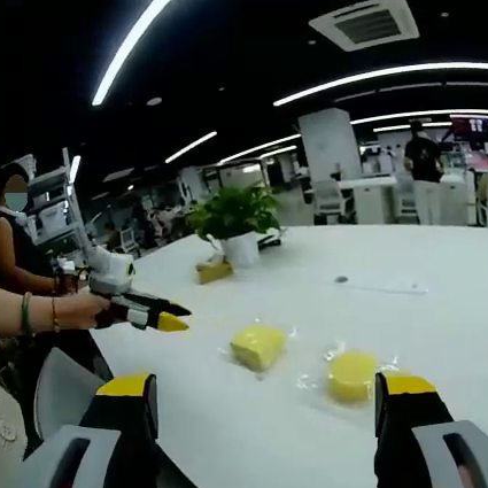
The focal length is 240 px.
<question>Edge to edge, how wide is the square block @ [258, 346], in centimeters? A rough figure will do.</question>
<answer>roughly 10 cm</answer>
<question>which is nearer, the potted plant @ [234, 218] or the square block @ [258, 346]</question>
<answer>the square block</answer>
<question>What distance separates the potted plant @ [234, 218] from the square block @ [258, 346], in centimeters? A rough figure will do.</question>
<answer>roughly 57 cm</answer>
